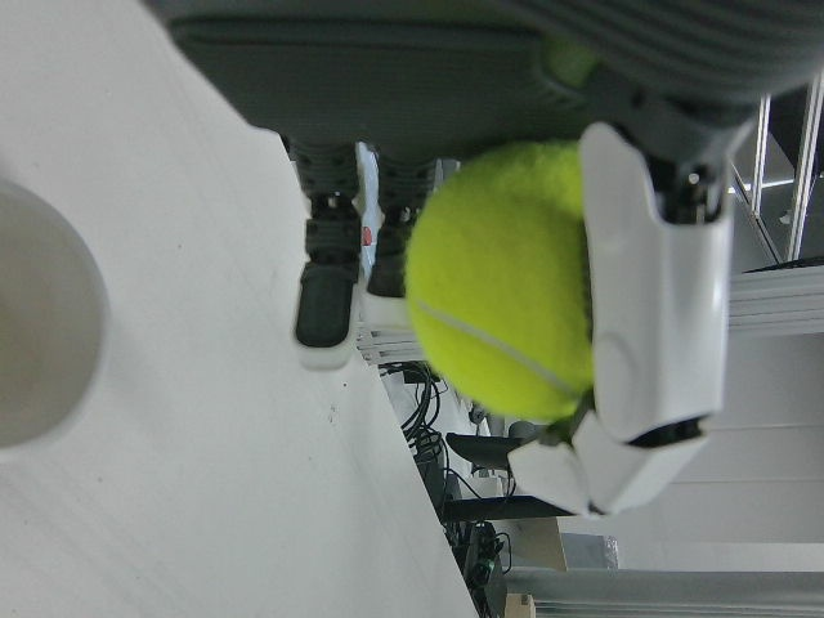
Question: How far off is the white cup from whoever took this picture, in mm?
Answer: ~239 millimeters.

